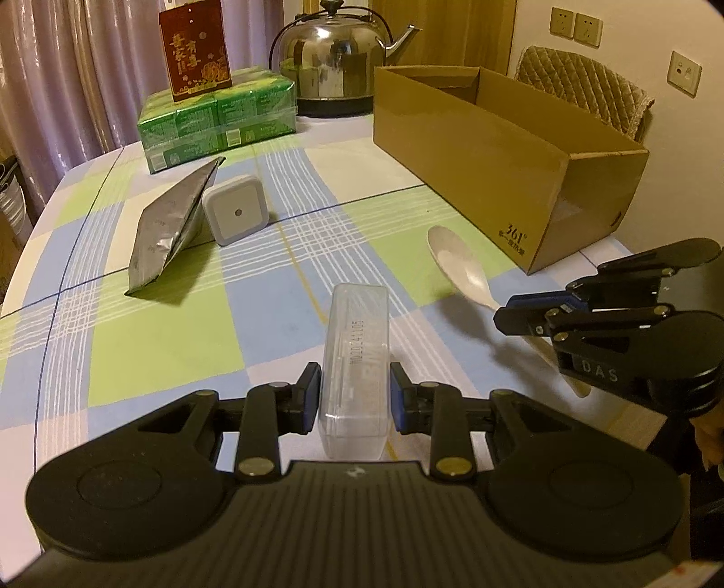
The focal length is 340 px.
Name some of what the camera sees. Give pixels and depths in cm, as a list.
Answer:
- steel kettle (331, 59): 51.8 cm
- spoon (457, 263): 22.5 cm
- open cardboard box (498, 149): 27.1 cm
- white square night light (238, 208): 31.8 cm
- green pack (217, 118): 44.5 cm
- red carton (197, 50): 38.9 cm

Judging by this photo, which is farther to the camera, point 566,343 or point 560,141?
point 560,141

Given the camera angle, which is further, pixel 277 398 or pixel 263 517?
pixel 277 398

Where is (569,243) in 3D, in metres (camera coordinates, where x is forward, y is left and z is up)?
(0.294, -0.219, 0.046)

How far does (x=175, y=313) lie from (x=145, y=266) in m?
0.054

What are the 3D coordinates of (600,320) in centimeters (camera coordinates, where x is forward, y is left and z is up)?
(11.9, -10.7, -1.4)

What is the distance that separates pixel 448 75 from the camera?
1.474 feet

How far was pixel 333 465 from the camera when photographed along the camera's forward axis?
0.202ft

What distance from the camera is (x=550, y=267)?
12.01 inches

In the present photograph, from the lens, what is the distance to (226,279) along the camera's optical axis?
0.972 ft

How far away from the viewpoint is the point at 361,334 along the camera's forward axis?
0.153 metres

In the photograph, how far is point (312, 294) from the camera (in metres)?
0.283

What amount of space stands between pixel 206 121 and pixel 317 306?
374mm

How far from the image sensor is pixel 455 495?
52 mm

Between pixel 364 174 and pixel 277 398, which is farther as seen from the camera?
pixel 364 174

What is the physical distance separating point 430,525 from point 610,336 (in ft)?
0.378

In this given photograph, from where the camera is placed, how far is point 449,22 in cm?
65.3

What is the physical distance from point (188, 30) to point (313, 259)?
43.1 centimetres
